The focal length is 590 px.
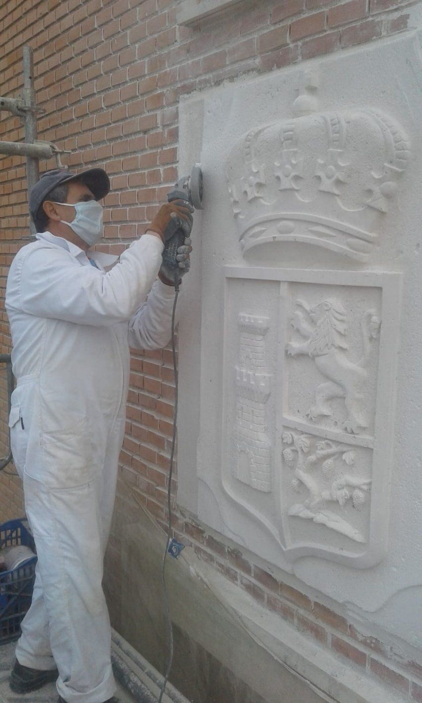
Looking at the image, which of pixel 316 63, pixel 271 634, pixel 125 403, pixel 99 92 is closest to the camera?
pixel 316 63

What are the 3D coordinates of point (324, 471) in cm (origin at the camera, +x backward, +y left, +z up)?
(-200, -39, -41)

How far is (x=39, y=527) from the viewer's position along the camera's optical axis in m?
2.50

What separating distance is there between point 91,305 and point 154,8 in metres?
1.59

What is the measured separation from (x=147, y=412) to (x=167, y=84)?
162 cm

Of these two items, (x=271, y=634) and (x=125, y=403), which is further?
(x=125, y=403)

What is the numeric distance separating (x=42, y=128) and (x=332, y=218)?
9.55ft

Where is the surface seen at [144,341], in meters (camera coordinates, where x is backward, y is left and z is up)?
(-2.82, 0.32, 0.05)

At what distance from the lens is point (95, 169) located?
2621 mm

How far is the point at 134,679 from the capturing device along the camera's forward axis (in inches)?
118

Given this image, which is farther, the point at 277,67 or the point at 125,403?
the point at 125,403

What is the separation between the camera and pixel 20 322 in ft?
8.35

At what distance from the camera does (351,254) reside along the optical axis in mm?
1840

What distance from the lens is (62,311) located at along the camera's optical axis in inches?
91.1

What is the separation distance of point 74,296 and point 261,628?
1509mm

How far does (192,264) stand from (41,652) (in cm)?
199

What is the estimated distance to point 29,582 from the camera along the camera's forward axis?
3.28m

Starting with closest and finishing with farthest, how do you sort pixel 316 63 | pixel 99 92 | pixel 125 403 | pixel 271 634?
pixel 316 63 < pixel 271 634 < pixel 125 403 < pixel 99 92

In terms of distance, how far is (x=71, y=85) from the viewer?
3658mm

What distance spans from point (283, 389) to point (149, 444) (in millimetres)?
1201

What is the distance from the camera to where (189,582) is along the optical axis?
279 centimetres

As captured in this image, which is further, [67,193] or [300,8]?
[67,193]

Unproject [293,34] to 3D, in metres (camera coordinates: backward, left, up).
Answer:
(-2.07, -0.29, 1.12)
